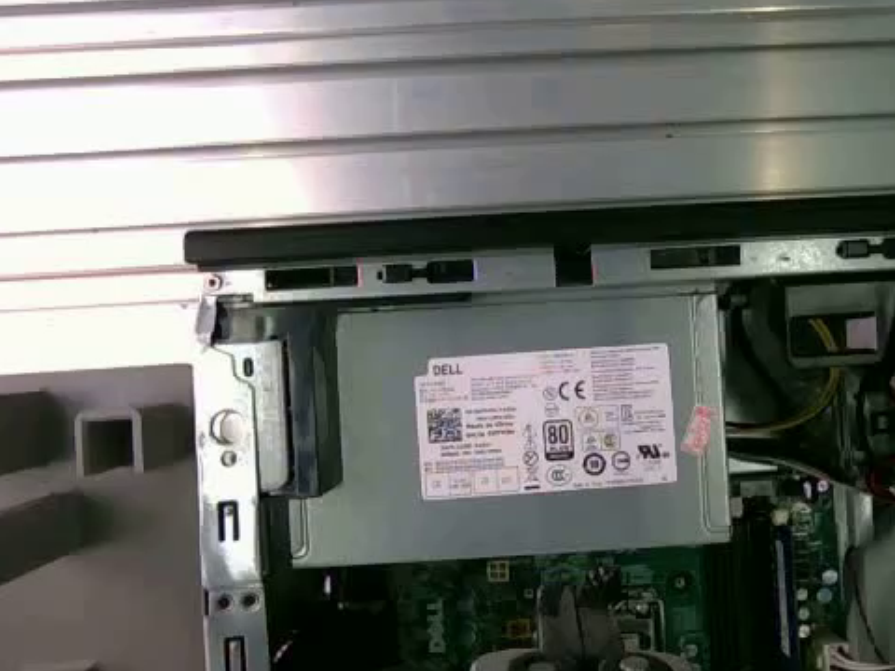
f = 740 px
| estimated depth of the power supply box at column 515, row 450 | 224 millimetres |
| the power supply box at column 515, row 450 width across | 76 millimetres |
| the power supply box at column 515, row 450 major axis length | 115 millimetres |
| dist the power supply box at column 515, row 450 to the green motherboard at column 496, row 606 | 170 millimetres |
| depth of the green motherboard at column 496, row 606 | 361 millimetres |
